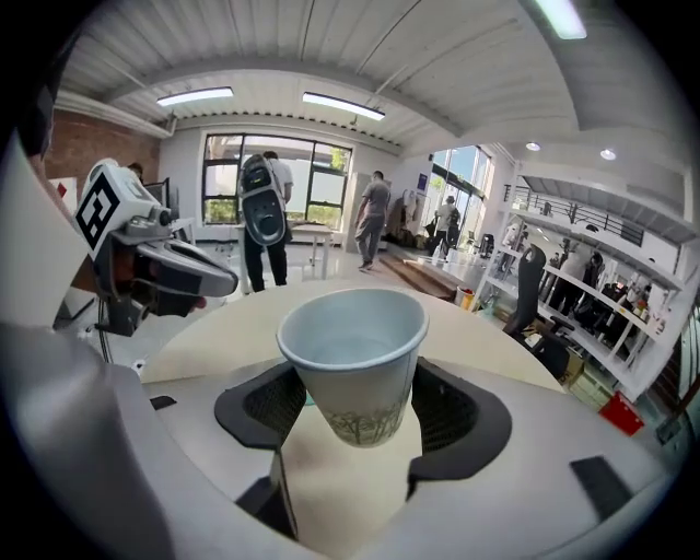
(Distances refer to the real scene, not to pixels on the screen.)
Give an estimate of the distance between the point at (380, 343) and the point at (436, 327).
The point at (380, 343) and the point at (436, 327) are 1.4 ft apart.
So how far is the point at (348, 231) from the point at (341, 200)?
The distance of the point at (348, 231) from the point at (341, 200) is about 3.3 ft.
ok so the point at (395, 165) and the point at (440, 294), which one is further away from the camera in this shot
When the point at (395, 165) and the point at (440, 294) are compared by camera distance, the farther is the point at (395, 165).
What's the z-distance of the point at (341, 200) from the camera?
In this image, the depth of the point at (341, 200) is roughly 13.4 ft.
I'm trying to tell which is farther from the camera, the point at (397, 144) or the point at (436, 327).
Between the point at (397, 144) and the point at (436, 327), the one lying at greater depth is the point at (397, 144).
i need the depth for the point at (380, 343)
Judging by eye, the point at (380, 343) is 0.3 ft from the camera.
